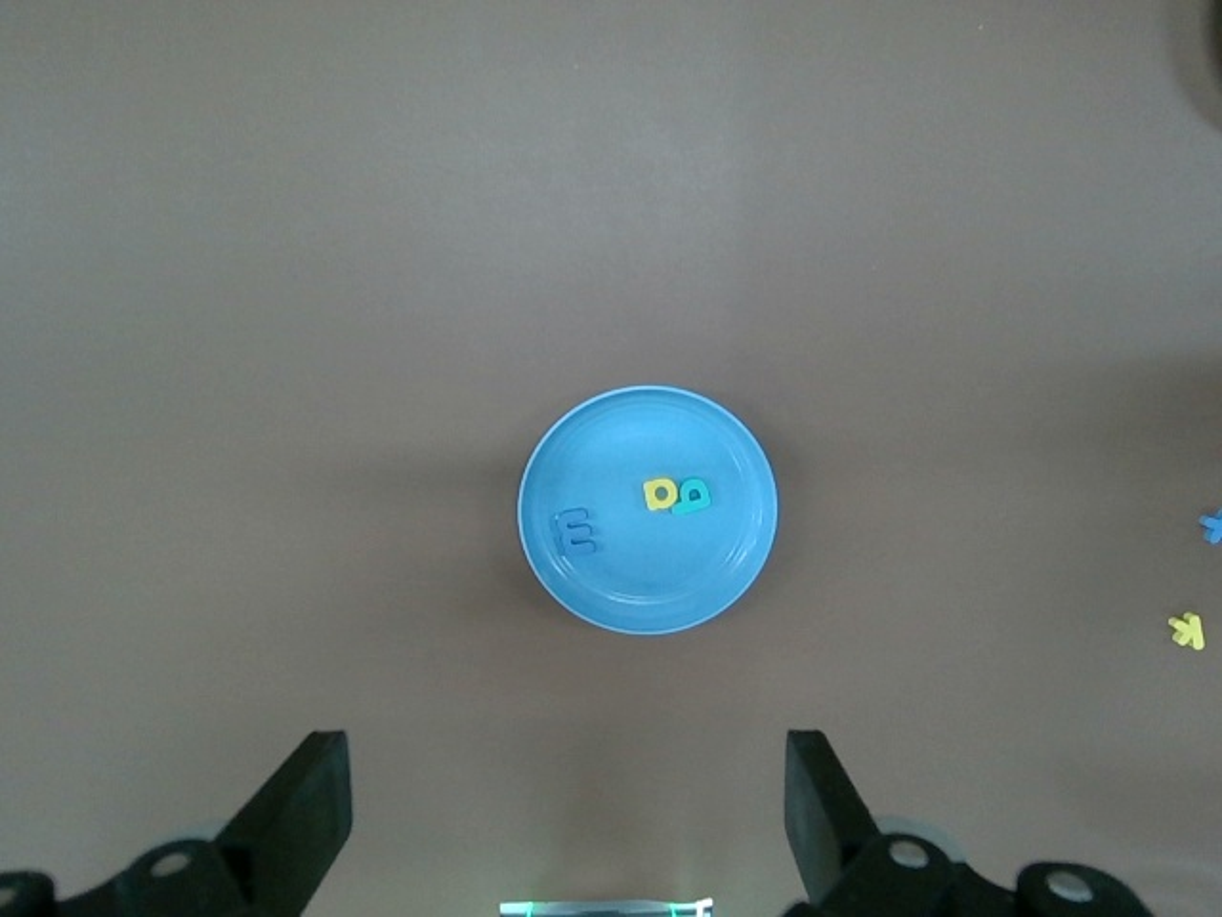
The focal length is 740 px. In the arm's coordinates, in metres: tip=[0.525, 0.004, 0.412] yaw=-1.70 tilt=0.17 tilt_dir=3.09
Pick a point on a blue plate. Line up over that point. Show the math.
Blue plate: pixel (646, 497)
Where the gripper would land: (594, 412)
Offset right in the image ≈ 0.038 m
Offset up in the image ≈ -0.070 m
Image right, in the arm's axes = (cos(yaw), sin(yaw)) = (cos(-1.70), sin(-1.70)) = (-0.129, -0.992)
Image up, in the arm's axes = (-sin(yaw), cos(yaw)) = (0.992, -0.129)
Move = offset right · image right + offset up · image up = 0.038 · (-0.129, -0.992) + (-0.070) · (0.992, -0.129) = (-0.074, -0.029) m
Goal = tip + move = (0.525, 0.004) + (-0.074, -0.029) = (0.451, -0.025) m
Length of the move = √((-0.074)² + (-0.029)²) = 0.079 m
Already lined up (within 0.02 m)? 0.079 ≥ 0.02, so no
